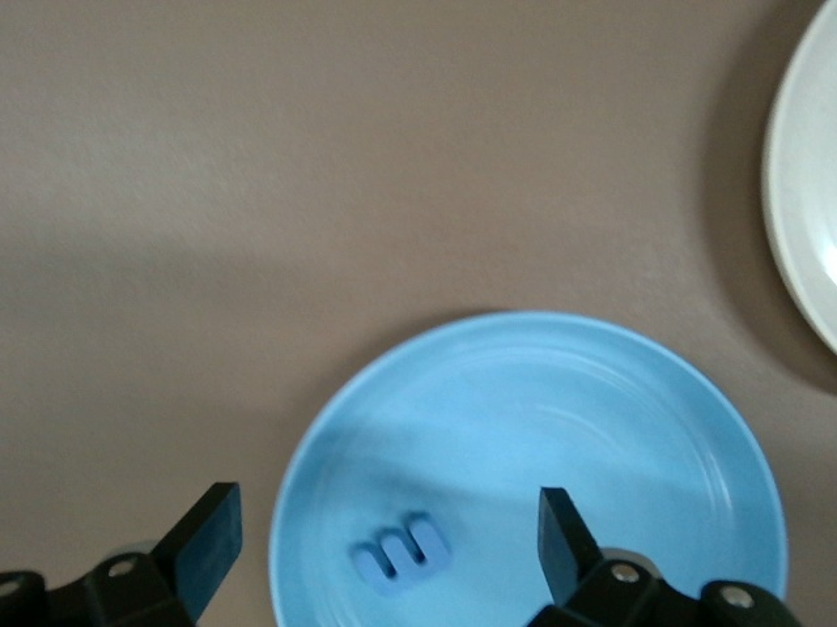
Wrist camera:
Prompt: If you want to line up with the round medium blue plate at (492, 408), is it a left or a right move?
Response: right

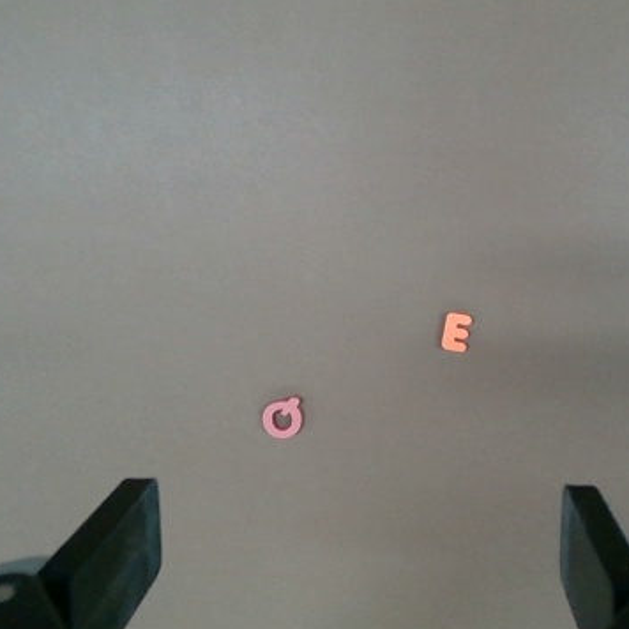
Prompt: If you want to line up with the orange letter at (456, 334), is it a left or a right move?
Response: right

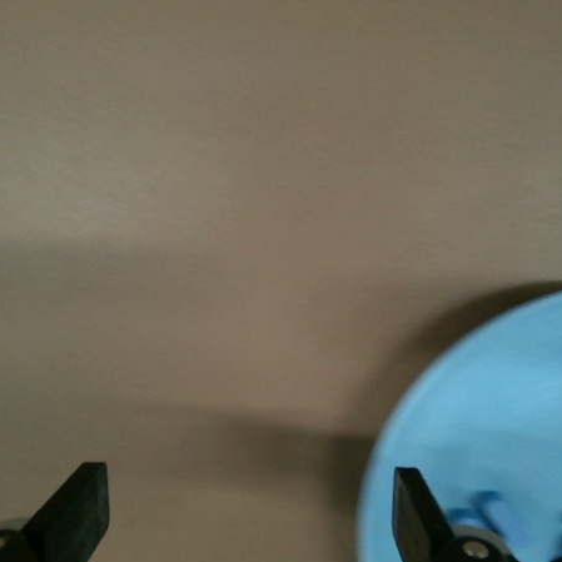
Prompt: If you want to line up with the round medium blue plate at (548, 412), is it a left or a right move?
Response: right

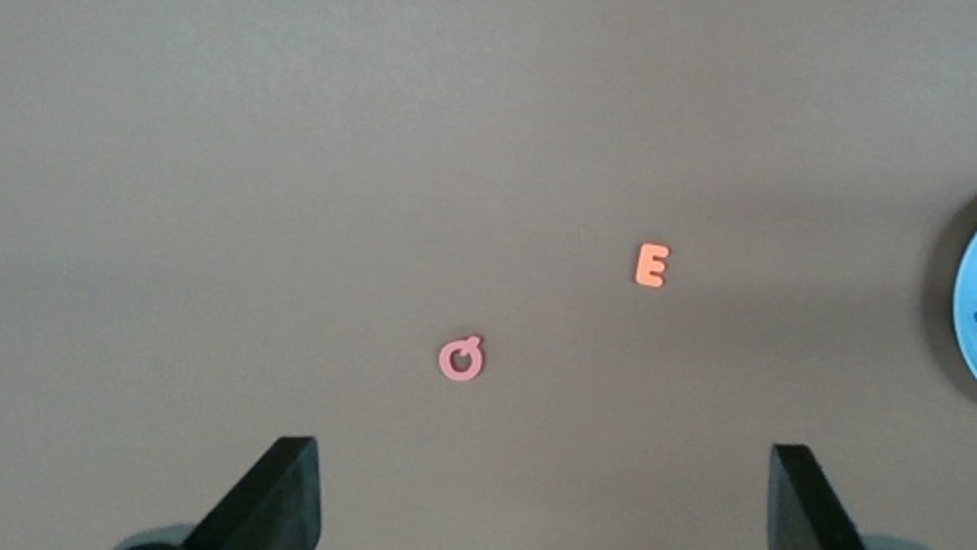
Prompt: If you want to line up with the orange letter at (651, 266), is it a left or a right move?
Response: right

